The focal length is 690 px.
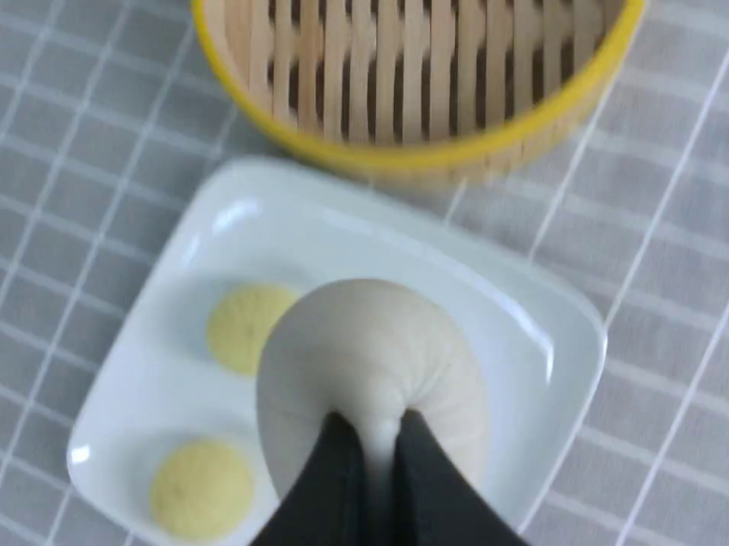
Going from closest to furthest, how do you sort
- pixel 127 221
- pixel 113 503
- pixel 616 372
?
pixel 616 372 < pixel 113 503 < pixel 127 221

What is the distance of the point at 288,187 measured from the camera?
1.274 ft

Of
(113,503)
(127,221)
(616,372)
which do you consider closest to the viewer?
(616,372)

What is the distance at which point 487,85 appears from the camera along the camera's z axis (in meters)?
0.36

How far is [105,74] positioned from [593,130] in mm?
307

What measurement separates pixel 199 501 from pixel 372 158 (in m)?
0.22

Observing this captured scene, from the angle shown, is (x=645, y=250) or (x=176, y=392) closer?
(x=645, y=250)

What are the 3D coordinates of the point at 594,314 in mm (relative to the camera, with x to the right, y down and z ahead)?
(110, 20, 334)

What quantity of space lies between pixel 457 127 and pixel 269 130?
0.325 feet

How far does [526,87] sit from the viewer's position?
359mm

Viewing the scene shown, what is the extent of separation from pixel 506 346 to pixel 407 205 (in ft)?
0.31

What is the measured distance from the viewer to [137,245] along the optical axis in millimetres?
430

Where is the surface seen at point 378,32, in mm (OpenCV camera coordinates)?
(8, -133, 383)

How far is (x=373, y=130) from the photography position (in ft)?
1.25

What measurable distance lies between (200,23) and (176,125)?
0.294ft

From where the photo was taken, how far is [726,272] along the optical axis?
1.150ft

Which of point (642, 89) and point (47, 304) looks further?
point (47, 304)

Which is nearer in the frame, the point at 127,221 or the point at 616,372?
the point at 616,372

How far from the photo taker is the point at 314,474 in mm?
92

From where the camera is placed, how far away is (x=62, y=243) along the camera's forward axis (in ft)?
1.45

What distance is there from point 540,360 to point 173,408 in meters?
0.21

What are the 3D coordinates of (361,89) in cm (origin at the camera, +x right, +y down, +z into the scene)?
(-0.2, -10.0, 37.9)

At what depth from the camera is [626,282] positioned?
14.20 inches
